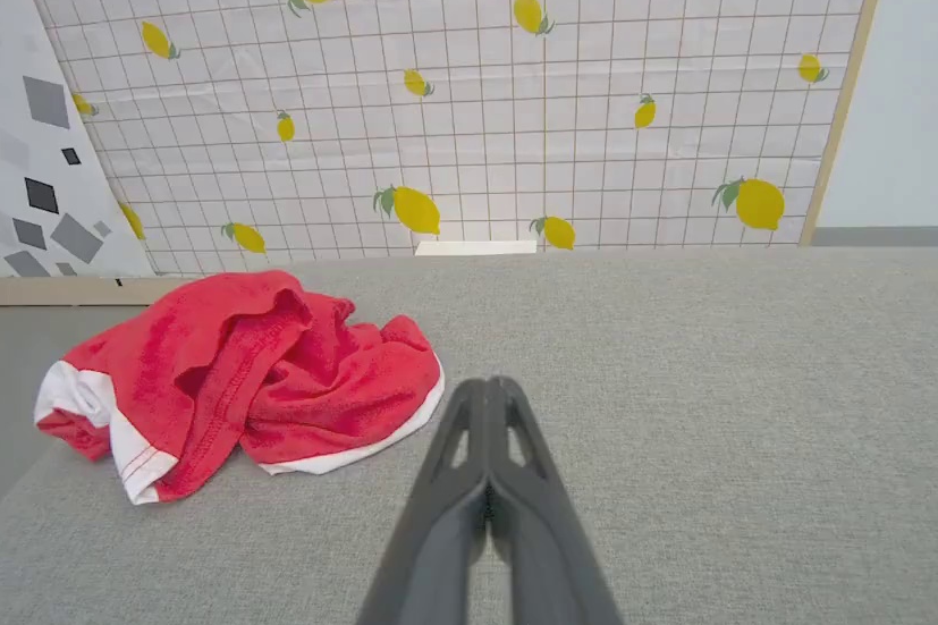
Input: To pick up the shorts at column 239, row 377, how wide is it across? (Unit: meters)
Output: The shorts at column 239, row 377: about 0.111 m.
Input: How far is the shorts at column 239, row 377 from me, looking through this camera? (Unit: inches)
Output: It's roughly 11.7 in from the lens.
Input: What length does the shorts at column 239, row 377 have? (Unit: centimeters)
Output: Looks like 23.3 cm.
